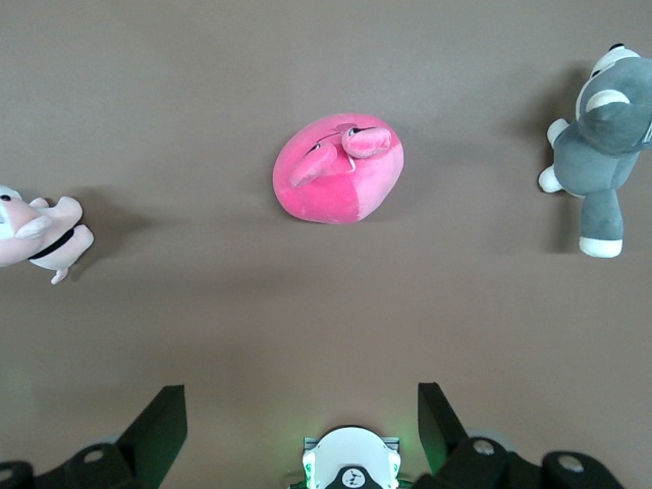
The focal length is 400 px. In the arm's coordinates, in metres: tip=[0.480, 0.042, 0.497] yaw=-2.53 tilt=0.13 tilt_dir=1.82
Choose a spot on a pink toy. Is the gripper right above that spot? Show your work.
Pink toy: pixel (341, 173)
Going straight down, the gripper lands at: (331, 221)
Error right in the image ≈ 0.015 m
Error up in the image ≈ 0.069 m
Image right, in the arm's axes = (cos(yaw), sin(yaw)) = (cos(-2.53), sin(-2.53)) = (-0.819, -0.574)
Image up, in the arm's axes = (-sin(yaw), cos(yaw)) = (0.574, -0.819)
Move = error right * image right + error up * image up = 0.015 * (-0.819, -0.574) + 0.069 * (0.574, -0.819) = (0.027, -0.065) m
New position = tip + move = (0.480, 0.042) + (0.027, -0.065) = (0.507, -0.023) m
Distance to move = sqrt(0.027^2 + (-0.065)^2) = 0.070 m
Lined up (within 0.02 m)? 0.070 >= 0.02, so no
